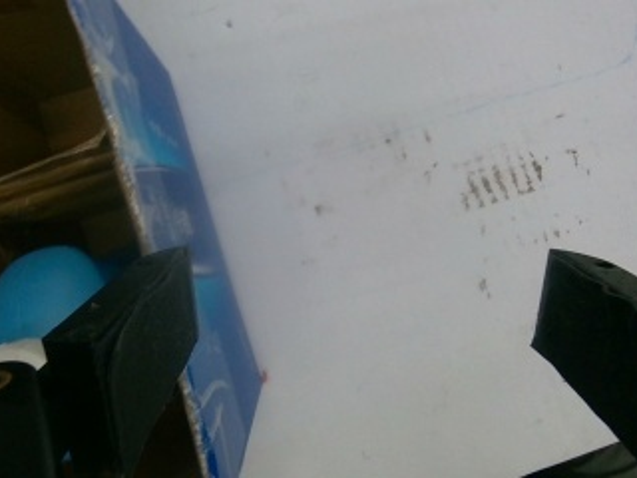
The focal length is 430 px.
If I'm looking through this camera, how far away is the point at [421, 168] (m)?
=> 0.339 metres.
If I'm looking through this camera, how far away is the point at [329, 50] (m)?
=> 0.332 metres.
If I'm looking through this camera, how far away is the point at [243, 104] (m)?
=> 0.327 metres.
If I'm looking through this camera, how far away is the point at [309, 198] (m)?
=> 0.333 metres.
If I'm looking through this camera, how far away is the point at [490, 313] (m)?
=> 0.346 metres.
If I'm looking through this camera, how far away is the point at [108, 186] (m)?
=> 0.232 metres.
